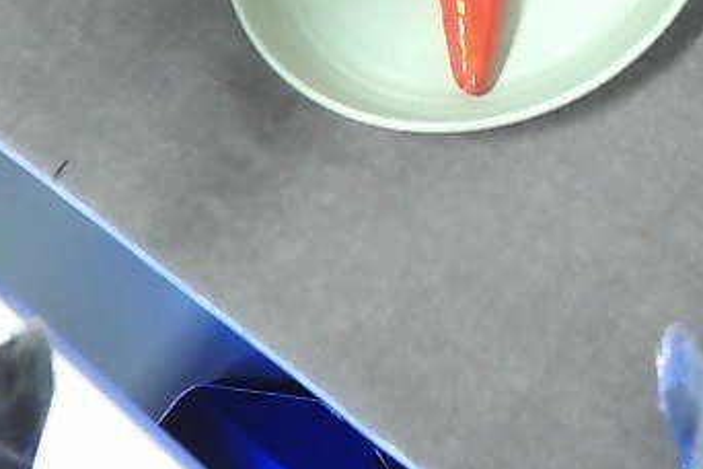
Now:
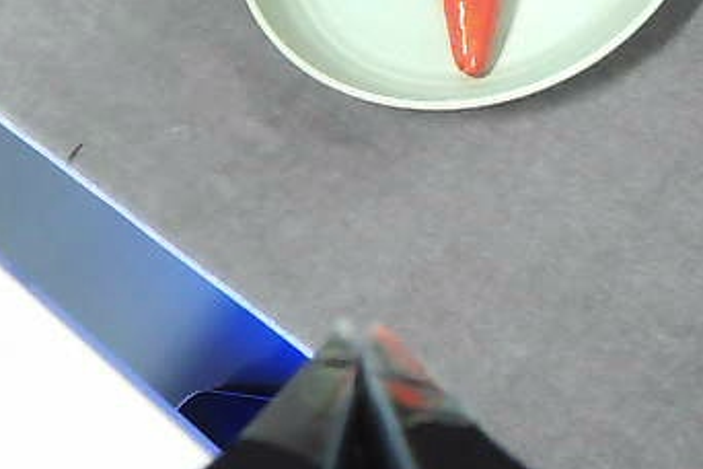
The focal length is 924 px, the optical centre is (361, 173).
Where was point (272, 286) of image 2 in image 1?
[265, 313]
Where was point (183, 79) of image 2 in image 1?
[173, 93]
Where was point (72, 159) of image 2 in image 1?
[58, 176]
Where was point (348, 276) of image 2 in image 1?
[344, 303]
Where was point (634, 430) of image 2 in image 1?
[640, 468]
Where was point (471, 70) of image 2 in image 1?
[471, 89]
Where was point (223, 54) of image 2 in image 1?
[213, 67]
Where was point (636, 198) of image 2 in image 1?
[643, 224]
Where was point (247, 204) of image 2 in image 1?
[239, 226]
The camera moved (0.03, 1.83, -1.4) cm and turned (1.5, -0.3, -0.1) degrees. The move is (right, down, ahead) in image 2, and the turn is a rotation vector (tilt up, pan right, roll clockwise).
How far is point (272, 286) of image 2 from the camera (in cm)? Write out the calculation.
Same point in image 1: (265, 313)
Lens distortion: small
With the camera's turn undone = (265, 313) rotated by (-1.5, 0.3, 0.1) degrees = (269, 338)
Parallax in y = 338 − 286 = 52 px
Pixels from centre = 338 − 173 = 165 px
Depth = (focal length × move down − pixels from centre × move ahead) ÷ parallax = (924 × 1.83 − 165 × (-1.4)) ÷ 52 = (1690.92 − (-231)) ÷ 52 = 1921.92 ÷ 52 = 37.0 cm
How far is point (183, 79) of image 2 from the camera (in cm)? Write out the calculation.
Same point in image 1: (173, 93)
Lens distortion: small
With the camera's turn undone = (173, 93) rotated by (-1.5, 0.3, 0.1) degrees = (179, 117)
Parallax in y = 117 − 79 = 38 px
Pixels from centre = 117 − 173 = -56 px
Depth = (focal length × move down − pixels from centre × move ahead) ÷ parallax = (924 × 1.83 − (-56) × (-1.4)) ÷ 38 = (1690.92 − 78.4) ÷ 38 = 1612.52 ÷ 38 = 42.4 cm
